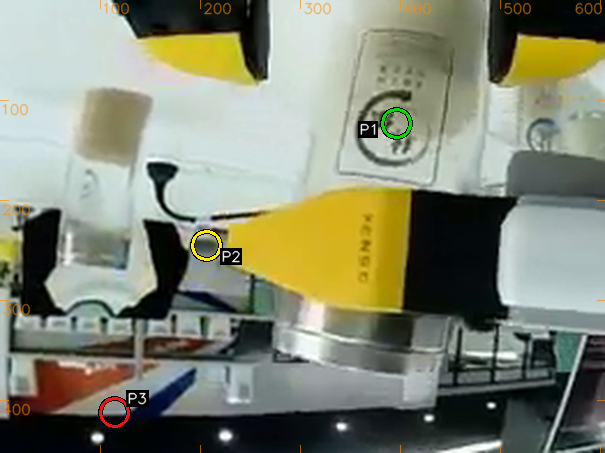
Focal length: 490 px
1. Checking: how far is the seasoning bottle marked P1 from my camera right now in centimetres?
13.0 centimetres
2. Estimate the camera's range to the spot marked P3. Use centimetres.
487.2 centimetres
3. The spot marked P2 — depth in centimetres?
469.8 centimetres
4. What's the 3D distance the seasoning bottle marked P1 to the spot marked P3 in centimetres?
558.9 centimetres
